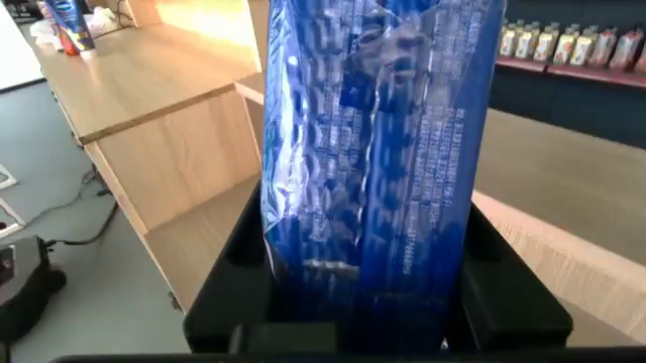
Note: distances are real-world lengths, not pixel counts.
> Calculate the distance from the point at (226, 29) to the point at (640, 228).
Straight line: 1.2 m.
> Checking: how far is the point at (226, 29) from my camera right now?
Roughly 1.1 m.
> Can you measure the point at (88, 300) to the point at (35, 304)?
Around 0.2 m.
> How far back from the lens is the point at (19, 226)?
Somewhere near 2.1 m.
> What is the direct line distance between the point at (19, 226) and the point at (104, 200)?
Straight line: 0.5 m.
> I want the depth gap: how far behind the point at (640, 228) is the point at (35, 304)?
1.2 m, approximately.
